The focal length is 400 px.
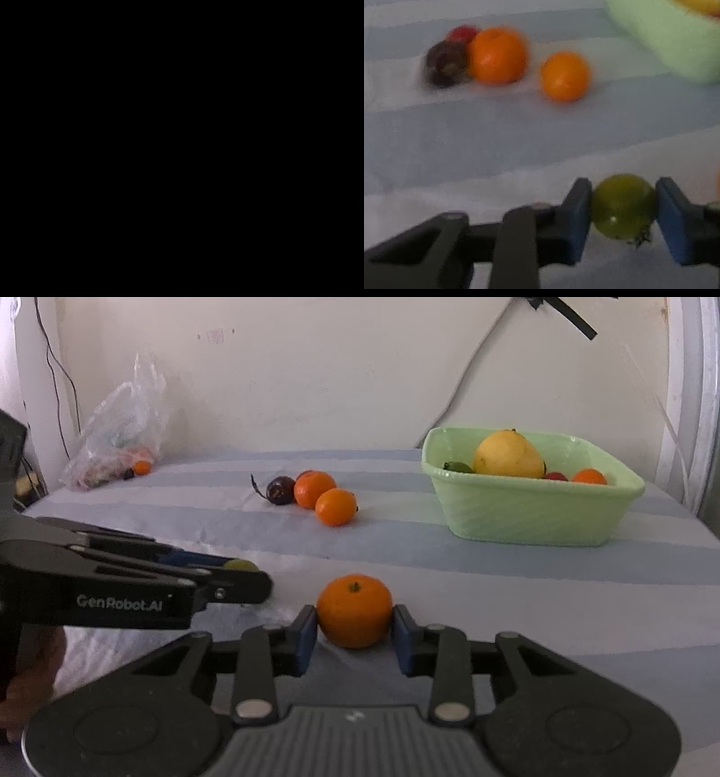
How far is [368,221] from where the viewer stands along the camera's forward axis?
0.164 meters

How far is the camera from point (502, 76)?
9.38 inches

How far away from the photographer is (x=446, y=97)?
233 millimetres

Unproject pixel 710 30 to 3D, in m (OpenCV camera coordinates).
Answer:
(0.100, -0.068, 0.218)

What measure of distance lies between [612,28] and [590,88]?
98 millimetres

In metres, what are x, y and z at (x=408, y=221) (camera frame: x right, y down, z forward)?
(-0.059, 0.034, 0.166)

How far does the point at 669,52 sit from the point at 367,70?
0.210m

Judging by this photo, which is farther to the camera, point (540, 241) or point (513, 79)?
point (513, 79)

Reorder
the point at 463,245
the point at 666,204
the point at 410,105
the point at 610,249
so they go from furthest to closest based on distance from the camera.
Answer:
the point at 410,105 > the point at 610,249 > the point at 666,204 > the point at 463,245

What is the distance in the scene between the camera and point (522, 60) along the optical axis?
24.0 centimetres

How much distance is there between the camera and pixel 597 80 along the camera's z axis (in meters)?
0.257

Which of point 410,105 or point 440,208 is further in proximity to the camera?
point 410,105

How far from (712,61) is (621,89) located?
64 millimetres

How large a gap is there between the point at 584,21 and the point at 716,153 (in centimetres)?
17.5

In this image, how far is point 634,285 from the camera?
5.90 inches

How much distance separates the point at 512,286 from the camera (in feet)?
0.246

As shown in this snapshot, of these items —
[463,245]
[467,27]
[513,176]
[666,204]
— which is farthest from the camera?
[467,27]

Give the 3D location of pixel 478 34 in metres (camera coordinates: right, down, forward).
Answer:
(-0.041, -0.067, 0.241)

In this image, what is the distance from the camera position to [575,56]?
0.229m

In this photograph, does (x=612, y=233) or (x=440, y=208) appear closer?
(x=612, y=233)

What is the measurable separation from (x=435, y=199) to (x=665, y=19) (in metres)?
0.182

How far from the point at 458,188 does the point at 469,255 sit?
0.286 ft

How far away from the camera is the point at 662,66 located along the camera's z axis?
0.277 metres
